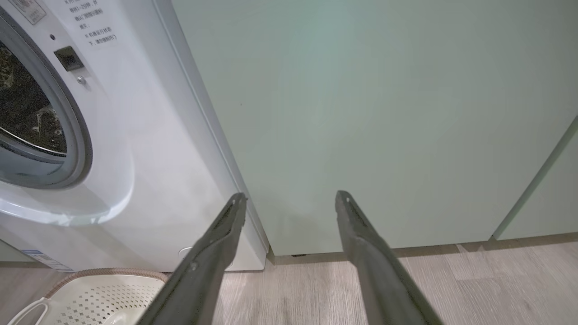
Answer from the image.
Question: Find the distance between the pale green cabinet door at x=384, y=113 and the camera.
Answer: 0.237 m

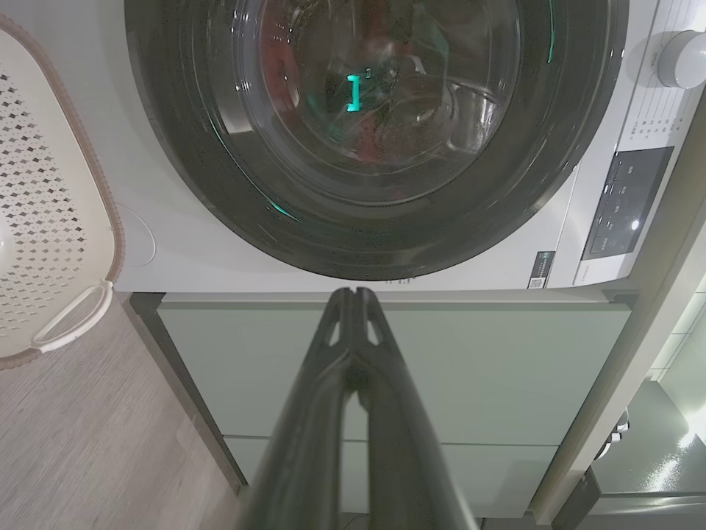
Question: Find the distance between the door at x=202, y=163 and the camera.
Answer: 0.419 m

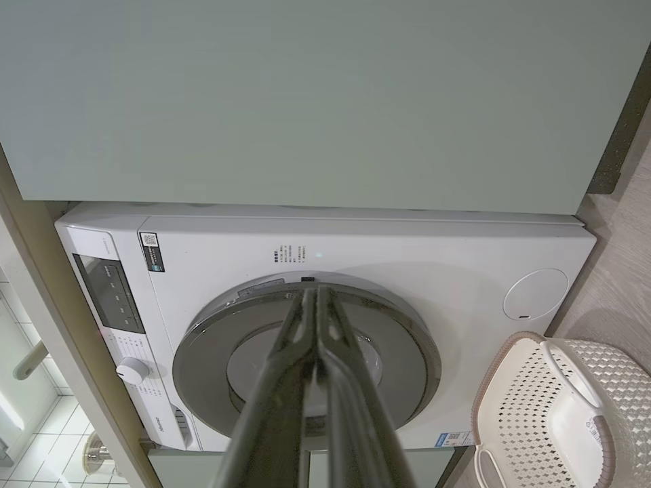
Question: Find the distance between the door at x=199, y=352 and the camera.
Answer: 0.563 m

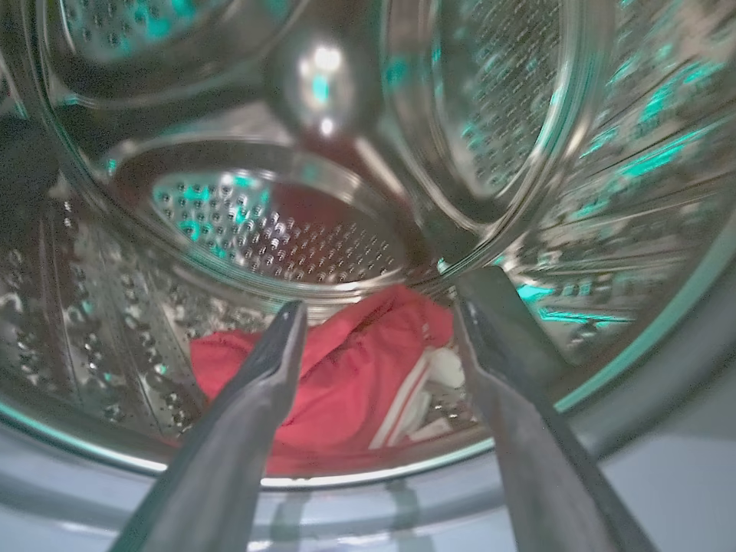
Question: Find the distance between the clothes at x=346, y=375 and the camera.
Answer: 0.280 m

